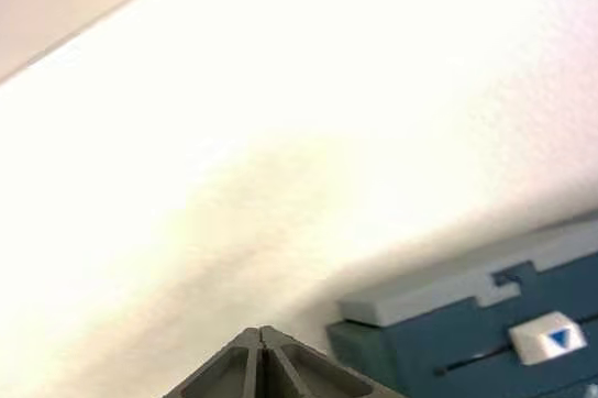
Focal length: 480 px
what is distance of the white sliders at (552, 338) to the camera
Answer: about 17 cm
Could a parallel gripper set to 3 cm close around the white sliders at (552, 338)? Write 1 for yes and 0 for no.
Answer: 1
